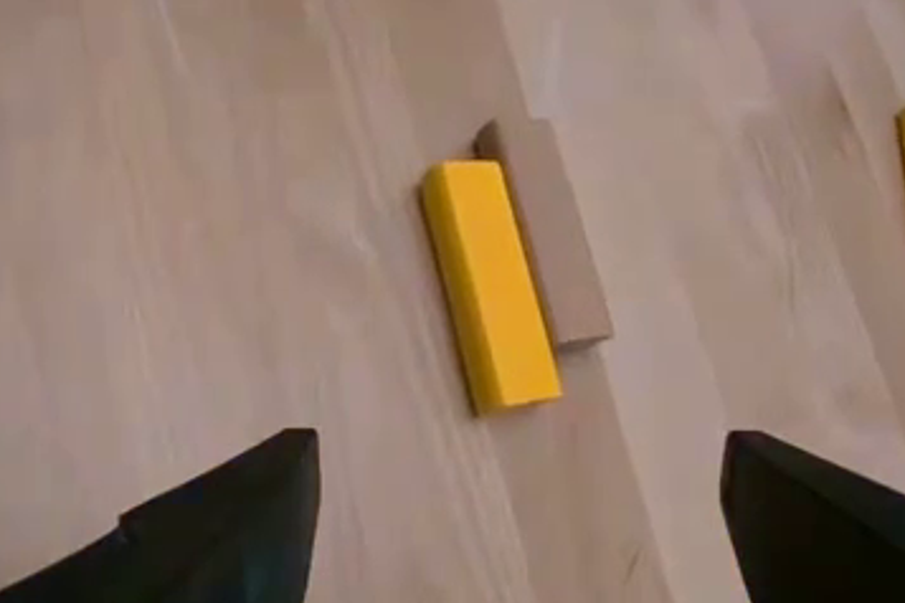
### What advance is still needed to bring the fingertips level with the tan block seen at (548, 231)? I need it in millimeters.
Around 153 millimeters to go.

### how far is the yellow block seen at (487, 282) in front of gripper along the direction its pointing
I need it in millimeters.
Looks like 130 millimeters.

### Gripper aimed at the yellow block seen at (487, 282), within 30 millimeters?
yes

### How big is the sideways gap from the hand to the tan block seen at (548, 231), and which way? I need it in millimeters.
My estimate is 20 millimeters to the right.

